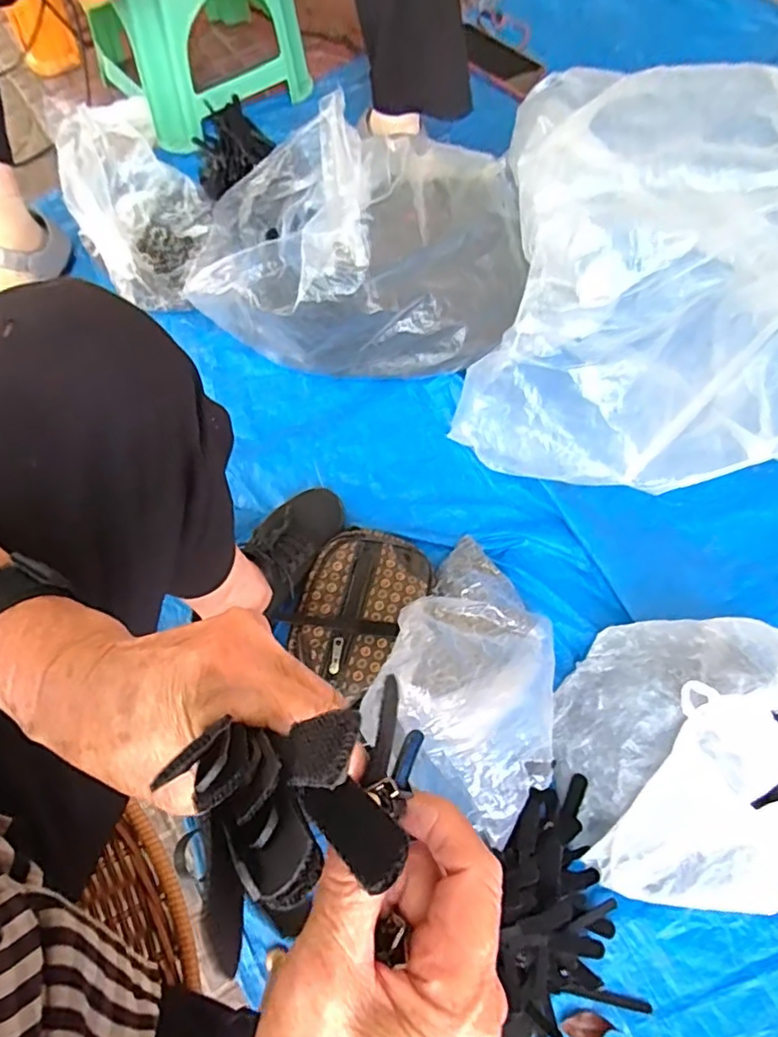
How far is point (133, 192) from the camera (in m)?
0.776
